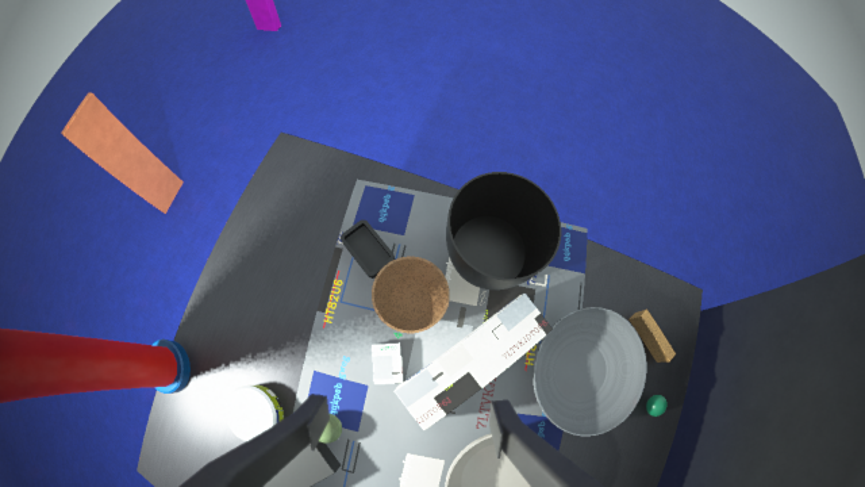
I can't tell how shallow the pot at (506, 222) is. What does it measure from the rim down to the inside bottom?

4.3 inches

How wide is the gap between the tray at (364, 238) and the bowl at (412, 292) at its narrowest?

0.6 inches

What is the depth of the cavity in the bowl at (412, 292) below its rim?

1.7 inches

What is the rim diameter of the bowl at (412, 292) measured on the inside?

3.7 inches

